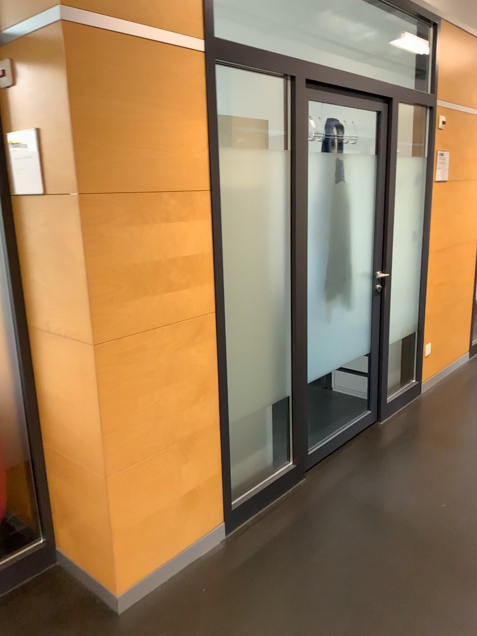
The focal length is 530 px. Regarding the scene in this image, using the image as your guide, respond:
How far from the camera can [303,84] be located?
259 centimetres

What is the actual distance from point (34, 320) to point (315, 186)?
1681 mm

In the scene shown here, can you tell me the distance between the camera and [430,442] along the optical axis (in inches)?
129

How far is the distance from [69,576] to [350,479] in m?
1.50

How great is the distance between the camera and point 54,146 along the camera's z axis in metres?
1.76

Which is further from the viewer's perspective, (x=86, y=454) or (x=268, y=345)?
(x=268, y=345)

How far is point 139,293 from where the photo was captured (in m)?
1.91

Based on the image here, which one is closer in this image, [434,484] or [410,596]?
[410,596]

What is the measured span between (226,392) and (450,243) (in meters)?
2.35

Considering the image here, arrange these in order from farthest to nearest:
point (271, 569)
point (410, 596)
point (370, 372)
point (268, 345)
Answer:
point (370, 372)
point (268, 345)
point (271, 569)
point (410, 596)

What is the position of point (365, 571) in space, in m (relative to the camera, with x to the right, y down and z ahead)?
(0.53, 1.09, 2.20)

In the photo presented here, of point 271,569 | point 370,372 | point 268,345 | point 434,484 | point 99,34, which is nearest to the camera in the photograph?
point 99,34

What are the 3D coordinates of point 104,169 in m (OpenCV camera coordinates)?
(-0.44, -0.47, 1.74)

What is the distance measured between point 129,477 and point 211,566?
0.63 m

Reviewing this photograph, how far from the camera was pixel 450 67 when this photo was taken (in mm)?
3709

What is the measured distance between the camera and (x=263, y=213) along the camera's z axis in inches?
98.3

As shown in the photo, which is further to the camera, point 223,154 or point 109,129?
point 223,154

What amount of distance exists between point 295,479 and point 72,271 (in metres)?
1.74

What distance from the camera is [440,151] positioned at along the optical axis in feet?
12.3

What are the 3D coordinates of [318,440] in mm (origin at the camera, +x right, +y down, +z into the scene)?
(502, 803, 3291)

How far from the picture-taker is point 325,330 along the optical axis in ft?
10.1

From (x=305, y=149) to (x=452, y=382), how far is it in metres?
2.46

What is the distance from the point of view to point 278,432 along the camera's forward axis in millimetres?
3348
